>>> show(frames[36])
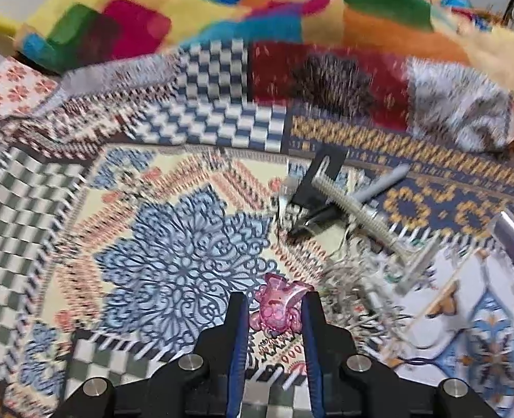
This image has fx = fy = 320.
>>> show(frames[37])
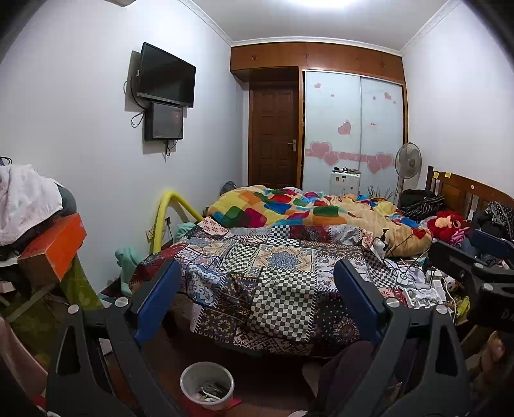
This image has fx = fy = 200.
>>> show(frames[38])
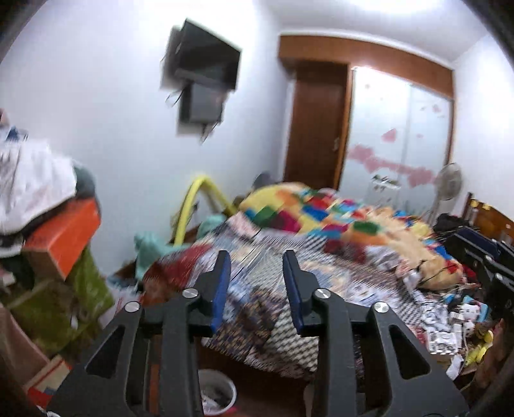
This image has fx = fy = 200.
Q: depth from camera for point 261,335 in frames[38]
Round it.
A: Along the camera's viewing axis, point 261,335 in frames[38] is 0.49 meters out.
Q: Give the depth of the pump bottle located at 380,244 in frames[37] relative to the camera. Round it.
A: The pump bottle located at 380,244 in frames[37] has a depth from the camera of 0.78 meters.
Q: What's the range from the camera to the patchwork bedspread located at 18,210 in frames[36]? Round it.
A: The camera sees the patchwork bedspread located at 18,210 in frames[36] at a depth of 0.24 meters.
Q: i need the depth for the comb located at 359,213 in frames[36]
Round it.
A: The comb located at 359,213 in frames[36] is at a depth of 0.23 meters.
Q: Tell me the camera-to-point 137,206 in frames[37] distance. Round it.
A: The estimated depth of point 137,206 in frames[37] from the camera is 1.24 meters.
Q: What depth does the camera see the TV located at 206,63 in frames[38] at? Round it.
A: The TV located at 206,63 in frames[38] has a depth from the camera of 1.08 meters.
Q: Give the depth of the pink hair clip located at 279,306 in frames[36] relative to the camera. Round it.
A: Seen from the camera, the pink hair clip located at 279,306 in frames[36] lies at a depth of 0.19 meters.
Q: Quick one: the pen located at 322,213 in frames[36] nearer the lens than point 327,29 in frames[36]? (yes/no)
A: yes
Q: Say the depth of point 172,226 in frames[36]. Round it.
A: The depth of point 172,226 in frames[36] is 0.23 meters.
